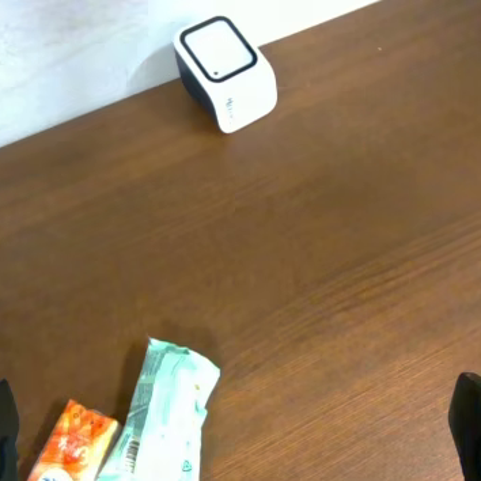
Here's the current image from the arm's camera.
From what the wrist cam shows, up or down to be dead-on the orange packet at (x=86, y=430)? Go down to aim at the orange packet at (x=86, y=430).
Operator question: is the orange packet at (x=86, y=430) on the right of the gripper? nope
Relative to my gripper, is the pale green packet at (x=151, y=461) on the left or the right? Left, as far as I can tell.
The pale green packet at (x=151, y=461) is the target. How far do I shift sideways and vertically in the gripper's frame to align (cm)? The alignment correction needed for the pale green packet at (x=151, y=461) in the gripper frame is 6.5 centimetres left and 22.8 centimetres down.
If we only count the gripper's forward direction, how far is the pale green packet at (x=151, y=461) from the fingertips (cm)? Around 16.1 centimetres forward.
